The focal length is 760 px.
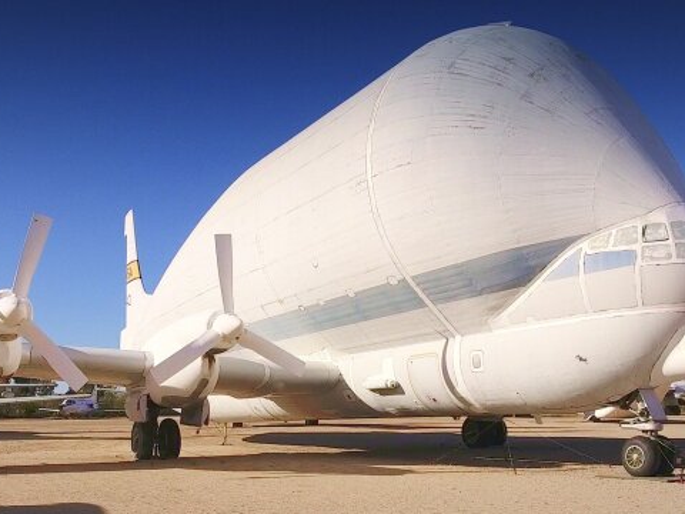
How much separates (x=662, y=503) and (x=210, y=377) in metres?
9.07

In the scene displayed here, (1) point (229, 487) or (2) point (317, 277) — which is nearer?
(1) point (229, 487)

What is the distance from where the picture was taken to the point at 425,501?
10.4 meters

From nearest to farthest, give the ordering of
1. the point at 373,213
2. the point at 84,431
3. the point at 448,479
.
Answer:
the point at 448,479 → the point at 373,213 → the point at 84,431

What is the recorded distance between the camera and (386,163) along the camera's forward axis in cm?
1572

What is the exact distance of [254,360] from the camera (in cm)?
1819

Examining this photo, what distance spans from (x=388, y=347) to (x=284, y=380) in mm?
2596

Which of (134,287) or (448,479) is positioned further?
(134,287)

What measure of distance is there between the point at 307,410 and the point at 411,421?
2982 cm

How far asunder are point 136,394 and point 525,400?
886cm

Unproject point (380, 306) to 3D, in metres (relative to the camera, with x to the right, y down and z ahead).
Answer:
(0.82, 1.06, 16.39)

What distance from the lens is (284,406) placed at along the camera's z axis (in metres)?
19.5

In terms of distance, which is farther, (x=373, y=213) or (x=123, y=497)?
(x=373, y=213)

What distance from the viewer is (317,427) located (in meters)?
39.3

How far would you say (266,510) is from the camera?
9700mm

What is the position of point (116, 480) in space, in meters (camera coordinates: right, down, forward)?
(-3.95, 3.91, 13.43)

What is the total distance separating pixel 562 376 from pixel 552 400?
2.02 ft

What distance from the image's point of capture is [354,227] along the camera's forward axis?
16.5 m

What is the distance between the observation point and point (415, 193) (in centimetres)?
1502

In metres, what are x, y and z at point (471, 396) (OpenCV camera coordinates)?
(2.45, 2.64, 14.36)

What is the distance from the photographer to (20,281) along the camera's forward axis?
47.3 ft

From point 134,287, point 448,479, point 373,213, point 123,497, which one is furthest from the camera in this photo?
point 134,287

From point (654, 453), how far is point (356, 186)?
793 centimetres
